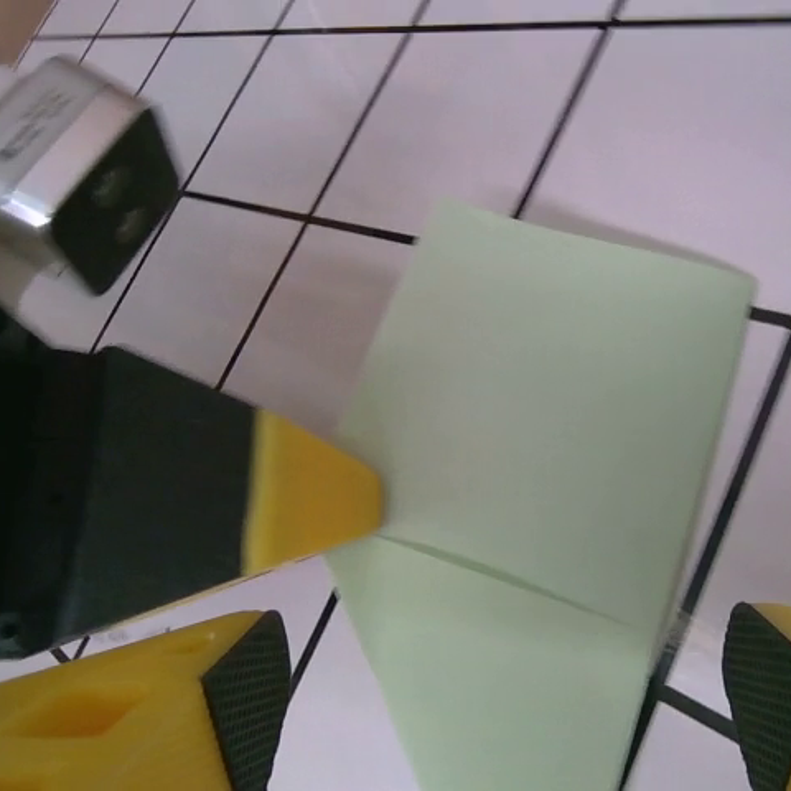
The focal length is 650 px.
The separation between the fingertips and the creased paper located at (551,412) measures 0.11 m.
